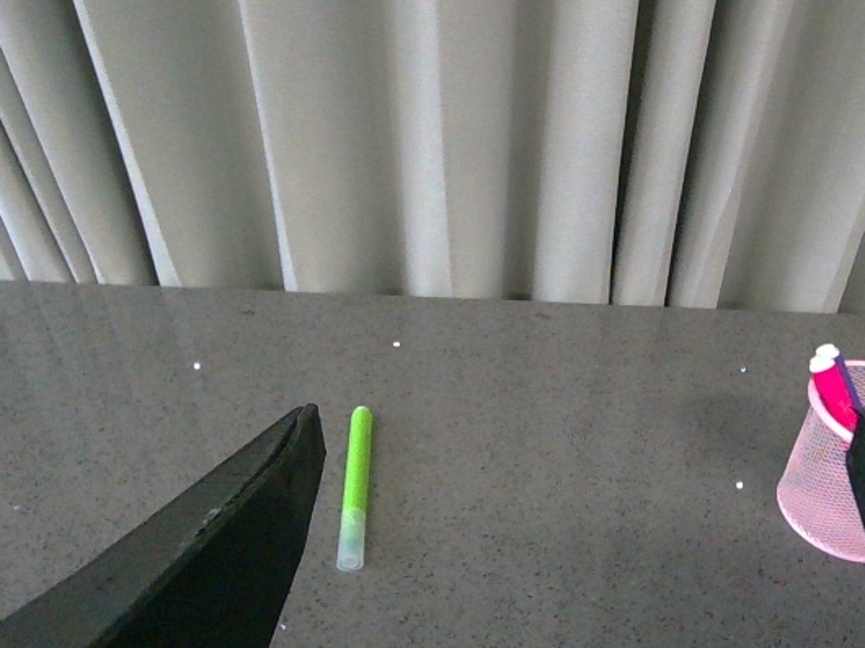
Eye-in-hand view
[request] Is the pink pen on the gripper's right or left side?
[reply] right
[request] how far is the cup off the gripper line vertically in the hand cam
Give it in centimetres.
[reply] down: 23.7 centimeters
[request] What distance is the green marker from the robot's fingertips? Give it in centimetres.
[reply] 36.8 centimeters
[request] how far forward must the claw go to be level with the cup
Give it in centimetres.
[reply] 21.3 centimeters
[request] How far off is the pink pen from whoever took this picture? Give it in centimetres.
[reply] 39.8 centimeters
